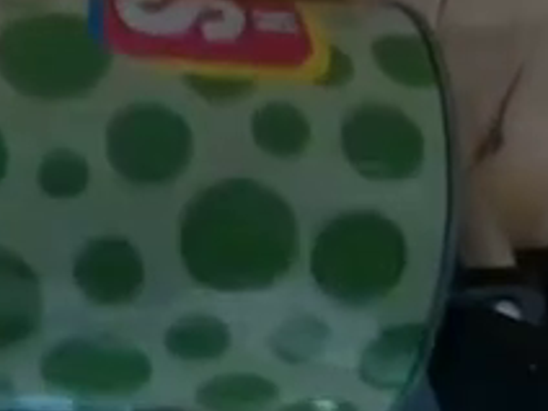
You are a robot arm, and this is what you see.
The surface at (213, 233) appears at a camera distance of 9.1 cm.
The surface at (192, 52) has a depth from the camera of 9.6 cm.
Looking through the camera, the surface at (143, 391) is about 9.8 cm away.
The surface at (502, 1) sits 15.5 cm from the camera.
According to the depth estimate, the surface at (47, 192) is 8.8 cm from the camera.
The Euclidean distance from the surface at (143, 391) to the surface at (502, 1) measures 9.8 cm.
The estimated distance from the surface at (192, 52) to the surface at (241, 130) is 1.1 cm.
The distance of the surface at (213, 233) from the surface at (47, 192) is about 1.8 cm.
